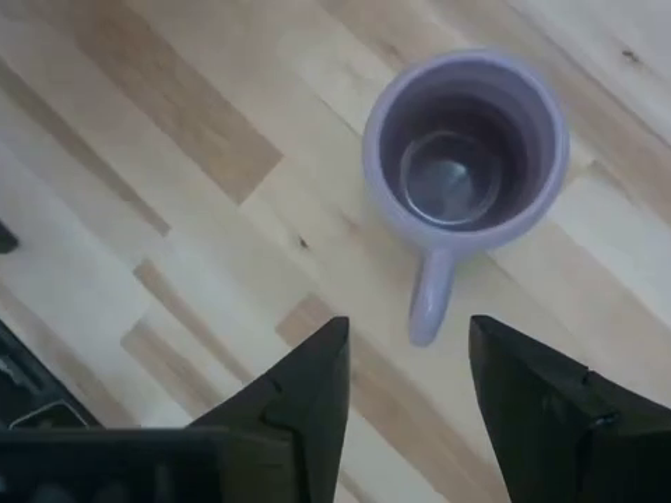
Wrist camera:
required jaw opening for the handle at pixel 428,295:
0.015 metres.
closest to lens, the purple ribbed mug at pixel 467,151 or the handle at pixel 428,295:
The handle.
